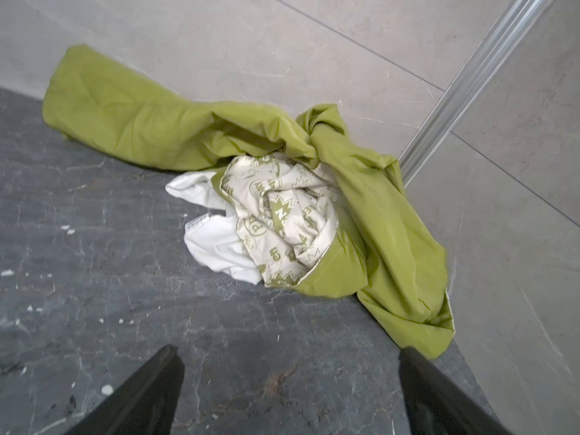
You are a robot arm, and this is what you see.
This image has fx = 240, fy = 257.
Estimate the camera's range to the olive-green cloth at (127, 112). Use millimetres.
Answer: 290 millimetres
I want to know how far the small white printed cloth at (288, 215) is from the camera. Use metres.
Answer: 0.253 metres
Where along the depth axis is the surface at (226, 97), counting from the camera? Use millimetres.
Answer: 412 millimetres
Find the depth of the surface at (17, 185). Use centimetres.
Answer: 24.6 centimetres
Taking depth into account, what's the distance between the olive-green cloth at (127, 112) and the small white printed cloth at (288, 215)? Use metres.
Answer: 0.226 metres
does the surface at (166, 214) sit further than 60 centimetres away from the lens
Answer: no
